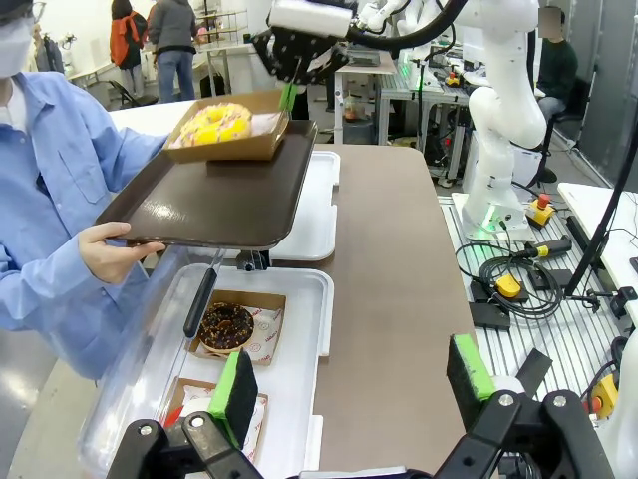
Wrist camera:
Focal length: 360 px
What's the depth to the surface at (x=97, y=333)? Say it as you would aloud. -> Fifty-five centimetres
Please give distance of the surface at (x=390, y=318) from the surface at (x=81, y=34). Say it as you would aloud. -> Four hundred eighty centimetres
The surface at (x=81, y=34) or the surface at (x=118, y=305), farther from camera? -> The surface at (x=81, y=34)
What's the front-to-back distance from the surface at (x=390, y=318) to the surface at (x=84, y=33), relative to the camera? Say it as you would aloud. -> Two hundred fifty-nine centimetres
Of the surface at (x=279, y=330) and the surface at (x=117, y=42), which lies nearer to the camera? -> The surface at (x=279, y=330)
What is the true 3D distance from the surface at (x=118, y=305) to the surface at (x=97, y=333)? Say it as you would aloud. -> Seven centimetres
